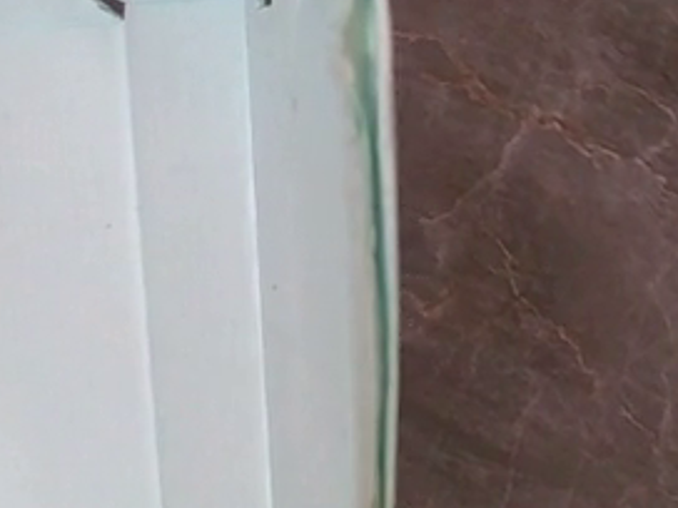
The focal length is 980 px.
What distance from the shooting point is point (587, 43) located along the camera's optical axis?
0.859 ft

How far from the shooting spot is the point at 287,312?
0.639 ft

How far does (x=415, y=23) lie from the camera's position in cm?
26.7

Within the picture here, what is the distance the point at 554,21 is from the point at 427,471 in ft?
0.428

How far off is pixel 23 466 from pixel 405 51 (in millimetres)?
151

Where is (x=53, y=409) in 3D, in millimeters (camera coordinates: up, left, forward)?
(-39, 71, 248)

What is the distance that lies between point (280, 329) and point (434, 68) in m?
0.104

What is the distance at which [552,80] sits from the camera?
0.264 metres

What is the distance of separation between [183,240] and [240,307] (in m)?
0.021

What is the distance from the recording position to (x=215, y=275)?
0.208 m

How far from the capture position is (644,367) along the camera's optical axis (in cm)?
26.6

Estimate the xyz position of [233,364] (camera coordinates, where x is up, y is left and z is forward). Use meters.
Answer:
(-0.024, 0.022, 0.210)

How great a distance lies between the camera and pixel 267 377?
0.666 feet

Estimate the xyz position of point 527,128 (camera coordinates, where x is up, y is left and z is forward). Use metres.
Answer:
(0.035, -0.052, 0.265)

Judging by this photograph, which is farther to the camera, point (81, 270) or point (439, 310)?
point (439, 310)

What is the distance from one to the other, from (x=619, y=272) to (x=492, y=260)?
35mm

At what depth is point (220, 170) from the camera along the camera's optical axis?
0.665 ft

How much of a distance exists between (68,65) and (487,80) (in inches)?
4.41

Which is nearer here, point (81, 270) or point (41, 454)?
point (81, 270)

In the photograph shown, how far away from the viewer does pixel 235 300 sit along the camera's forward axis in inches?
8.09
